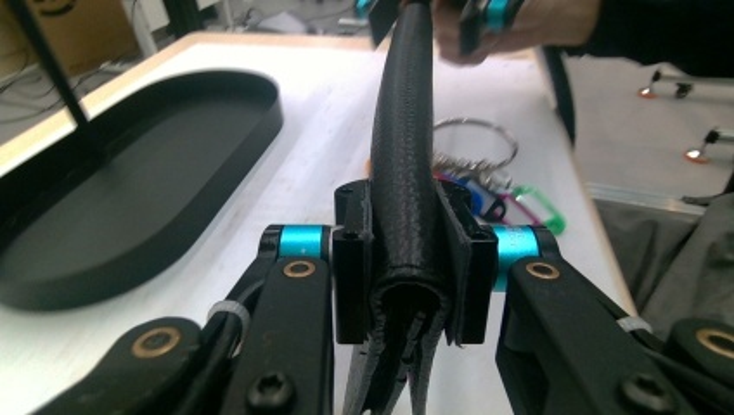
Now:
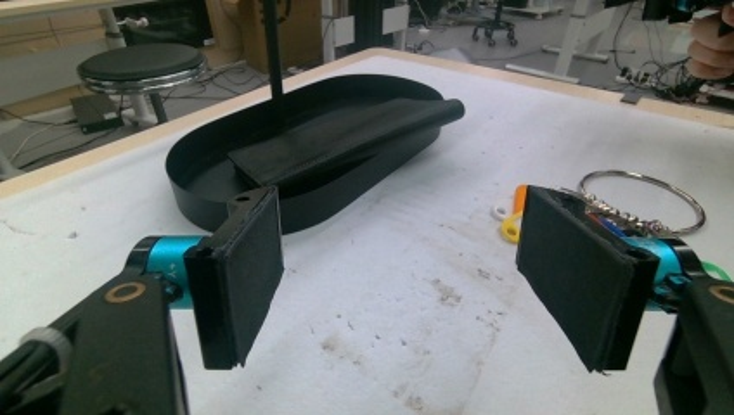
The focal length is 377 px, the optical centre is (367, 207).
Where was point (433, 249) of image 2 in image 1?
hidden
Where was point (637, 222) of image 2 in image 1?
[470, 166]
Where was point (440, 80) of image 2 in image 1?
[272, 59]
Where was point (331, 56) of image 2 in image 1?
[149, 43]
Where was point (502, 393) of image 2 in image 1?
hidden
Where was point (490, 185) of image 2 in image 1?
[344, 164]
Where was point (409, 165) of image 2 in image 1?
[260, 164]
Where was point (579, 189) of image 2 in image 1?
hidden
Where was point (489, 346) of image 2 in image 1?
hidden
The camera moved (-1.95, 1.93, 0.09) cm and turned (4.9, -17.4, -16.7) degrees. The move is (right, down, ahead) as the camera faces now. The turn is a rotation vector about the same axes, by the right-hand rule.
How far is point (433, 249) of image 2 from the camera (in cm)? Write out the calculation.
Same point in image 1: hidden, so can't triangulate
Depth ≈ 25.6 cm
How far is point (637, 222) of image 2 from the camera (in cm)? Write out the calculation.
Same point in image 1: (470, 166)
Lens distortion: small
With the camera's turn undone = (470, 166) rotated by (-4.9, 17.4, 16.7) degrees = (611, 249)
Shift in y = 249 - 222 = 27 px
Pixels from centre = 249 - 207 = 42 px
Depth = (focal length · move down - pixels from centre · move ahead) / shift = (377 · 1.93 - 42 · 0.09) / 27 = (727.61 - 3.78) / 27 = 723.83 / 27 = 26.8 cm
